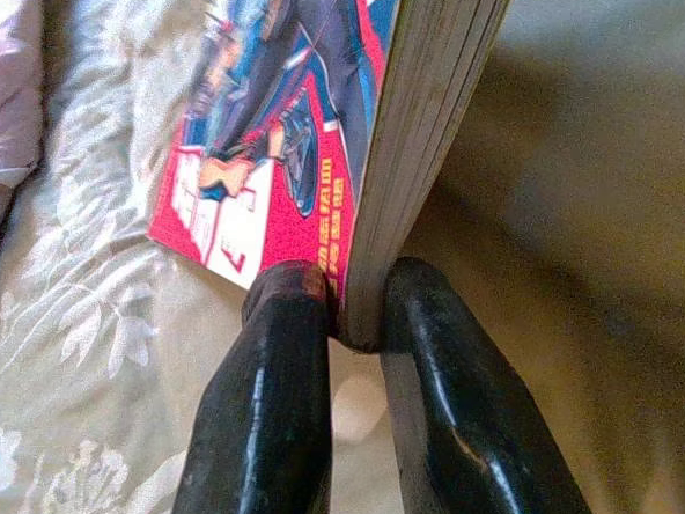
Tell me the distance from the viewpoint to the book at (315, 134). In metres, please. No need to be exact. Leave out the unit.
0.12
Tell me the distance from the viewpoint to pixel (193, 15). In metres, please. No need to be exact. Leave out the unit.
0.30
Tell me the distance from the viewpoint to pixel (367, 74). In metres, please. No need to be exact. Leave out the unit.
0.09
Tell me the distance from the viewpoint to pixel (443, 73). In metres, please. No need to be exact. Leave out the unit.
0.07
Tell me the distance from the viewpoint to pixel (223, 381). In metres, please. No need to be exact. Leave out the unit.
0.06
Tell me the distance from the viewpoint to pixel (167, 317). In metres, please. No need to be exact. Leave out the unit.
0.21
